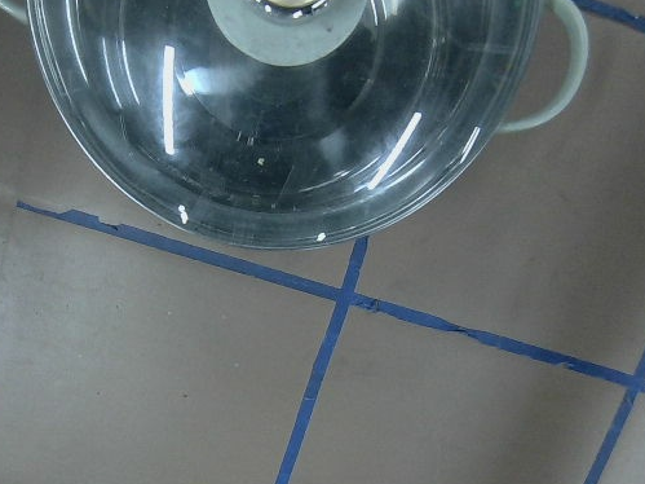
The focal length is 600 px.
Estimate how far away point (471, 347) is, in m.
0.46
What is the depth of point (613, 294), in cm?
44.9
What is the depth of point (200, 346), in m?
0.46
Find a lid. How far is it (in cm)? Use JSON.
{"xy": [269, 122], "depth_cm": 39.3}
